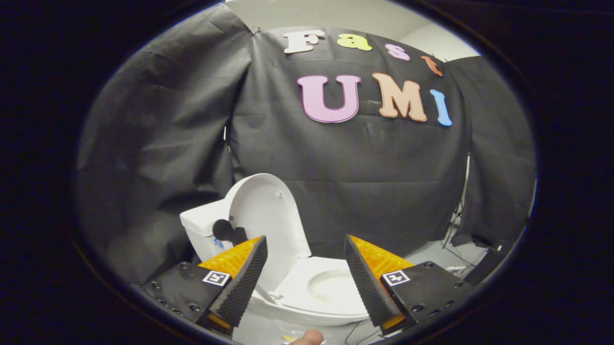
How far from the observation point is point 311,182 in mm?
735

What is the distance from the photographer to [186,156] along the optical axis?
460 mm

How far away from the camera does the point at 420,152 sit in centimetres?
68.6

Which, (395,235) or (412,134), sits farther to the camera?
(395,235)

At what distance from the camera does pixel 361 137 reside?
0.69m

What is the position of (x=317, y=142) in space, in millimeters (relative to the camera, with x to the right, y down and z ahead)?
(31, -191, 704)

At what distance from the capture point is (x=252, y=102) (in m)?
0.68

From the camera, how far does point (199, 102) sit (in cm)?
45.7

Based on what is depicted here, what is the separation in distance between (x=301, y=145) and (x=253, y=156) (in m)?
0.24

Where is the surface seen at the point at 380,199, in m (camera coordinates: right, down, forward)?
(0.345, 0.116, 0.726)

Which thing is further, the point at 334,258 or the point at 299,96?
the point at 334,258

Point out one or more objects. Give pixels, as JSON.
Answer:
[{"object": "tank", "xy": [201, 224]}, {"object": "toilet lid", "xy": [264, 211]}]

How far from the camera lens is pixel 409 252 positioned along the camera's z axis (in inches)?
32.27

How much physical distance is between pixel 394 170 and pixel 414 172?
0.425ft

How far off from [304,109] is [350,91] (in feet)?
0.83

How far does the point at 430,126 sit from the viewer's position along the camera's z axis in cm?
65.9

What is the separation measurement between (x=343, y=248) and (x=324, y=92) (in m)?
0.94
